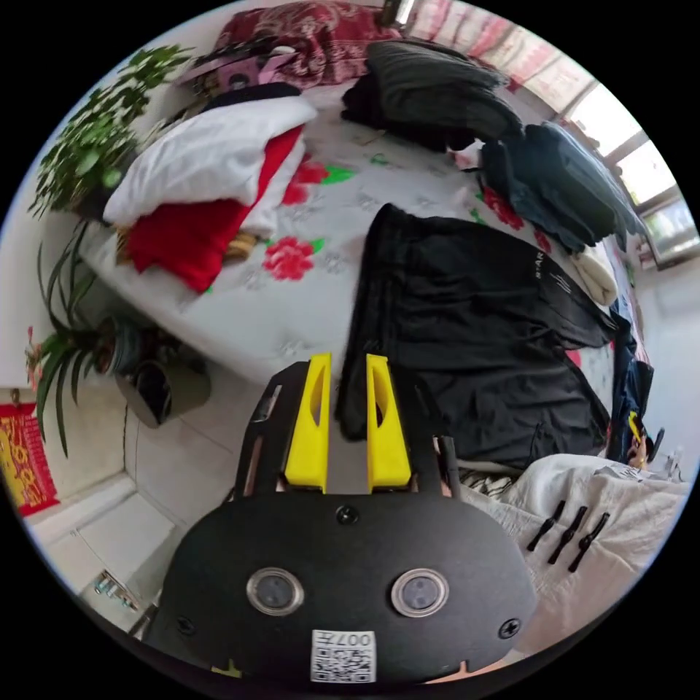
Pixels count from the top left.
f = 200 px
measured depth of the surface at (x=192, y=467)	91.8 centimetres.
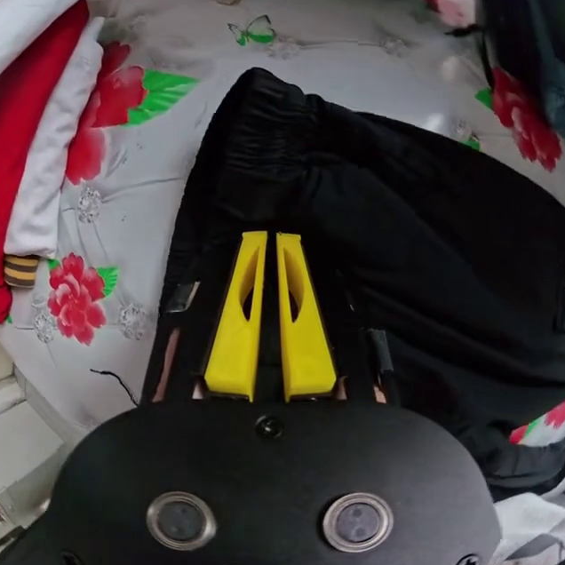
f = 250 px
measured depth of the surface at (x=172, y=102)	17.5 centimetres.
